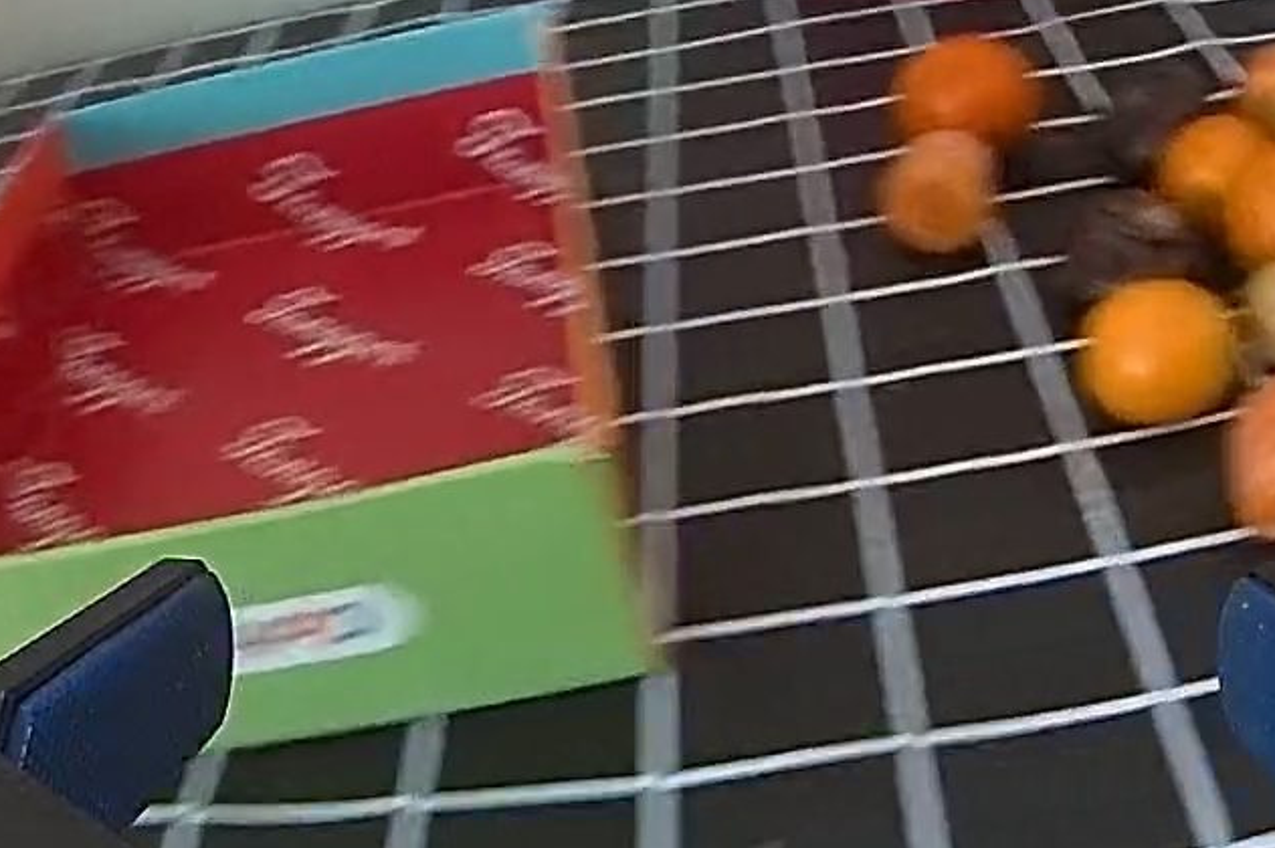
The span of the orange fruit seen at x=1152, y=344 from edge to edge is 3 cm.
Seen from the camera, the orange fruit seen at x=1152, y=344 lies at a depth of 31 cm.
